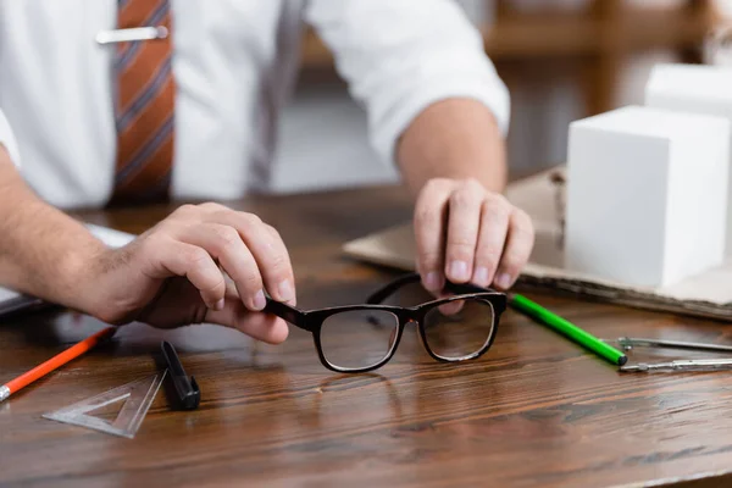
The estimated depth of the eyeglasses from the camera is 105 centimetres.
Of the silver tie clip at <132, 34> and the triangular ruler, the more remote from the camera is the silver tie clip.
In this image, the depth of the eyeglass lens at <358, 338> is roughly 102 centimetres.
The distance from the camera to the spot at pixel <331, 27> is 153 centimetres.
